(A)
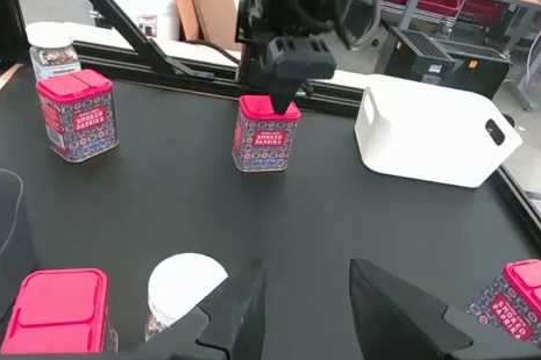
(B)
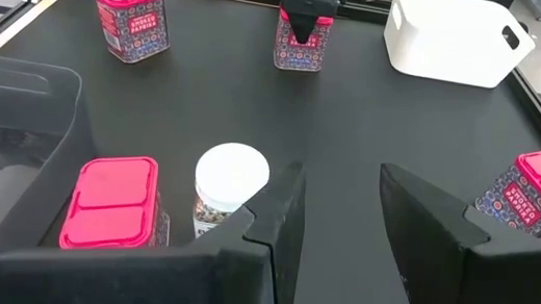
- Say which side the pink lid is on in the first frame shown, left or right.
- Left.
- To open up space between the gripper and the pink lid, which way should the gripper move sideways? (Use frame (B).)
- Right.
